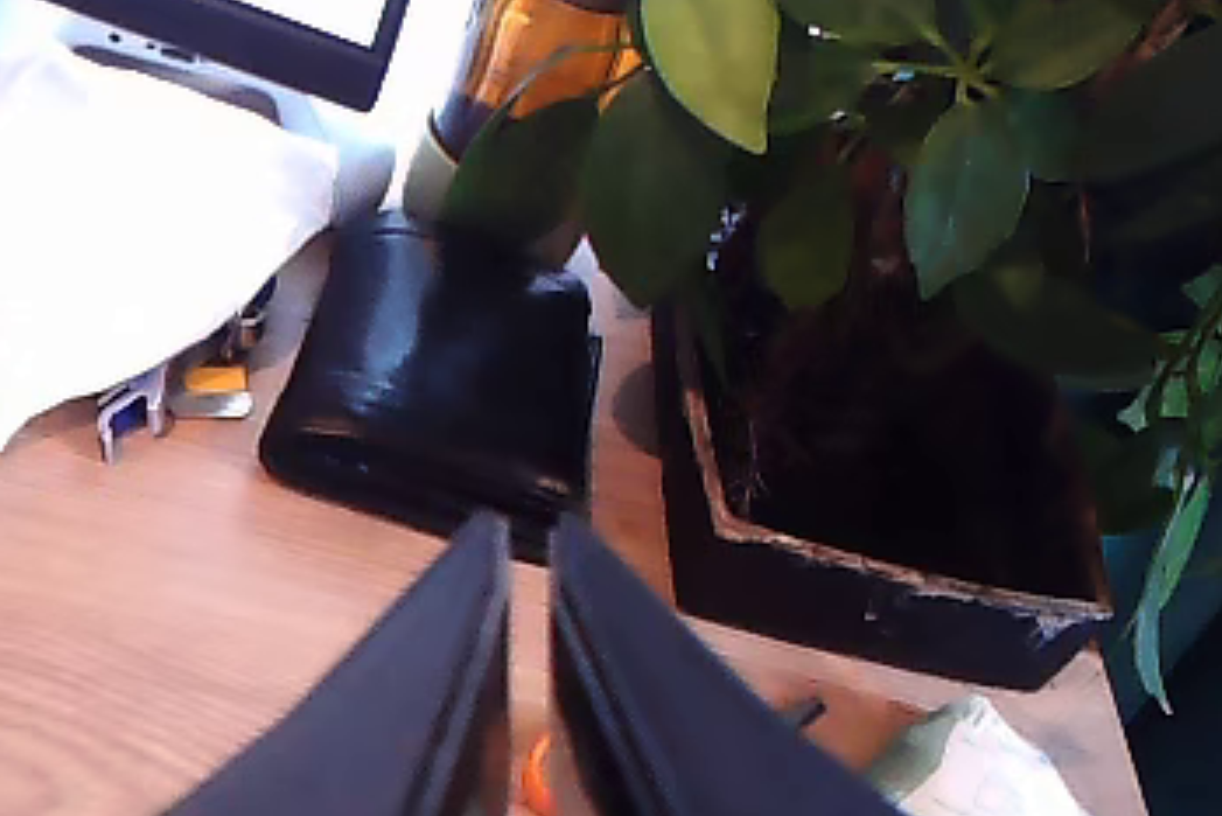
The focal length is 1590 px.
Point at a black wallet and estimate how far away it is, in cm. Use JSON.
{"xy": [435, 397], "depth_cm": 46.3}
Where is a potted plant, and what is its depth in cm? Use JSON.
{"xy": [1153, 71], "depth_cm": 33.7}
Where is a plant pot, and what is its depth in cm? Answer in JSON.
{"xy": [1006, 632], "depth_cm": 45.2}
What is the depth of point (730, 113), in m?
0.374
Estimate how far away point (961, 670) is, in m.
0.468
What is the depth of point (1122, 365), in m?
0.435
